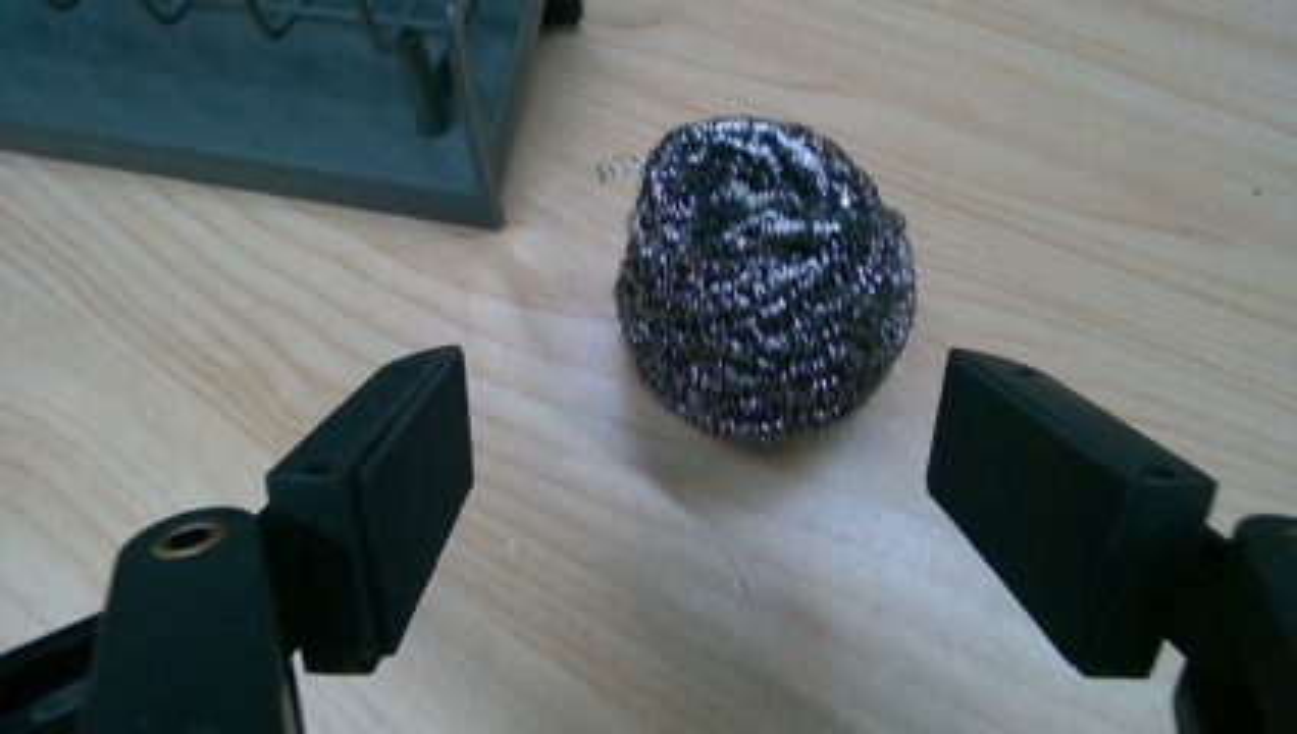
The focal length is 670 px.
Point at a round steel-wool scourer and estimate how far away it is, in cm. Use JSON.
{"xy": [763, 295], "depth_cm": 11.4}
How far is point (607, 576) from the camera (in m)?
0.139
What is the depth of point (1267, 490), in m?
0.150
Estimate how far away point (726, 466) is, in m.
0.151
